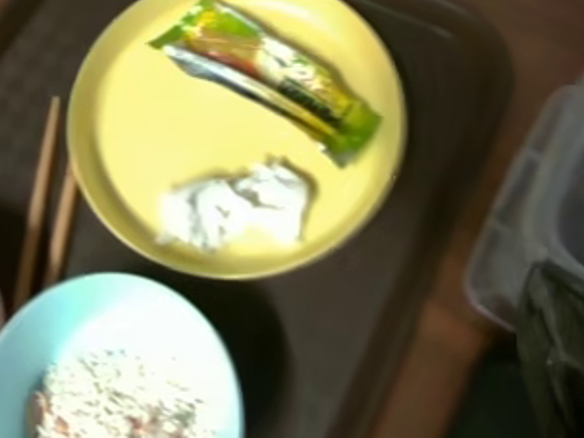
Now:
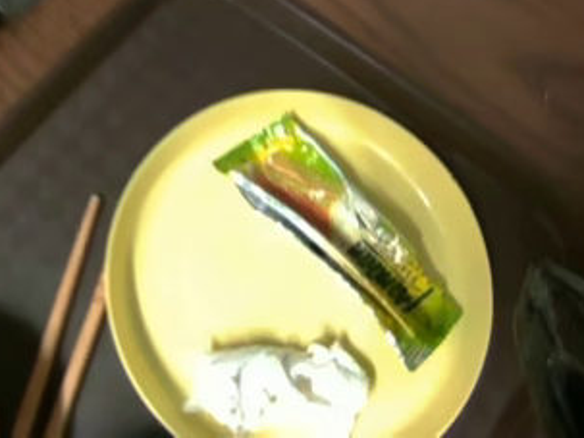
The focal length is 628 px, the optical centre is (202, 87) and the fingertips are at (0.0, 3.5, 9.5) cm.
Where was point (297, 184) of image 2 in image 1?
[224, 46]
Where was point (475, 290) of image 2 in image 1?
[387, 96]
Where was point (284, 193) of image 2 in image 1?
[214, 57]
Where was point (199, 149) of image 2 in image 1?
[136, 38]
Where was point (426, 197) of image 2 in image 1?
[336, 34]
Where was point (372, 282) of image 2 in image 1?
[298, 107]
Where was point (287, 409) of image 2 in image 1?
[239, 218]
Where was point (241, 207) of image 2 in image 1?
[179, 75]
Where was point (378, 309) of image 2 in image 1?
[308, 129]
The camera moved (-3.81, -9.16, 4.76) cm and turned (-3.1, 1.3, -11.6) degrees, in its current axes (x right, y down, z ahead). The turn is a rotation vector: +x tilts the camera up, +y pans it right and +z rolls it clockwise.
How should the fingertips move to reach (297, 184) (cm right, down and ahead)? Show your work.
Same point in image 1: (224, 46)
Lens distortion: small
Corrected for the turn = (224, 46) rotated by (3.1, -1.3, 11.6) degrees = (221, 16)
Shift in y = 16 - 184 = -168 px
Pixels from centre = 16 - 87 = -71 px
Depth = (focal length * move down - pixels from centre * move ahead) / shift = (628 * (-9.16) - (-71) * 4.76) / (-168) = (-5752.48 - (-337.96)) / (-168) = -5414.52 / (-168) = 32.2 cm
Right of the camera = (x - centre x) * depth / focal length = (297 - 202) * 32.2 / 628 = 4.9 cm
Down from the camera = (y - centre y) * depth / focal length = (184 - 87) * 32.2 / 628 = 5.0 cm
Offset = (right, down, depth) - fingertips = (4.9, 5.0, 32.2) - (0.0, 3.5, 9.5) = (4.9, 1.5, 22.7) cm
Between the fingers? no
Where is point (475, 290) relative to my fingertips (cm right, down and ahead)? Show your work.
Same point in image 1: (387, 96)
Lens distortion: small
Corrected for the turn = (387, 96) rotated by (3.1, -1.3, 11.6) degrees = (369, 98)
Shift in y = 98 - 290 = -192 px
Pixels from centre = 98 - 87 = 11 px
Depth = (focal length * move down - pixels from centre * move ahead) / shift = (628 * (-9.16) - 11 * 4.76) / (-192) = (-5752.48 - 52.36) / (-192) = -5804.84 / (-192) = 30.2 cm
Right of the camera = (x - centre x) * depth / focal length = (475 - 202) * 30.2 / 628 = 13.1 cm
Down from the camera = (y - centre y) * depth / focal length = (290 - 87) * 30.2 / 628 = 9.8 cm
Offset = (right, down, depth) - fingertips = (13.1, 9.8, 30.2) - (0.0, 3.5, 9.5) = (13.1, 6.3, 20.7) cm
Between the fingers? no
